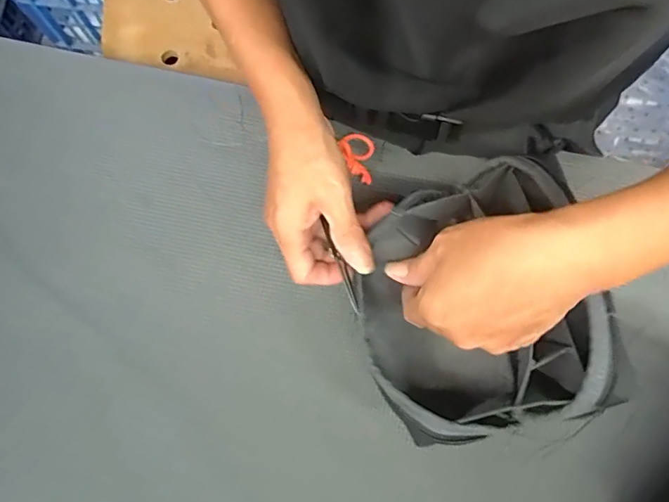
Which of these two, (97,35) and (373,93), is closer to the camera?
(373,93)

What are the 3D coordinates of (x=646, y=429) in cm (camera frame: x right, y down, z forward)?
(23.6, 13.5, 35.2)

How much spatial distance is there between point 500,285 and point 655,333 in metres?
0.239

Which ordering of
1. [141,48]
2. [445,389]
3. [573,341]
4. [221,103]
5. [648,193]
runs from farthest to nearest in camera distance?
[141,48]
[221,103]
[445,389]
[573,341]
[648,193]

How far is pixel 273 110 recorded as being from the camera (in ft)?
0.950

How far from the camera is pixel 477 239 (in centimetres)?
23.6

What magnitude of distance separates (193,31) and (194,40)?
1.7cm

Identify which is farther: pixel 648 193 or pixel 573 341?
pixel 573 341

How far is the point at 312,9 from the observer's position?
234 millimetres

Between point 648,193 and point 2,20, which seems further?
point 2,20

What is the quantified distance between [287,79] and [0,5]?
132.5 centimetres

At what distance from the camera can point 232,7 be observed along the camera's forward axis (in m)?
0.285

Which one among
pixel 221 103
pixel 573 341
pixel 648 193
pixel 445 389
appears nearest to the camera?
pixel 648 193

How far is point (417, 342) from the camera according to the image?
330 millimetres

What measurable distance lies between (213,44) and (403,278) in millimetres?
561

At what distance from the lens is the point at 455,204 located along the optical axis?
30.2 centimetres

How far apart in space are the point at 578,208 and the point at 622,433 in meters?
0.233

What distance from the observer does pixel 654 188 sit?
19.7 cm

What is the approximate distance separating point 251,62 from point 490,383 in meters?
0.260

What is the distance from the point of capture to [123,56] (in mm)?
683

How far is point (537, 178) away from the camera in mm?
295

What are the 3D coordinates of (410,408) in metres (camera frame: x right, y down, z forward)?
(0.046, 0.095, 0.283)

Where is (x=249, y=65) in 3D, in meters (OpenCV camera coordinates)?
(-0.052, -0.114, 0.290)
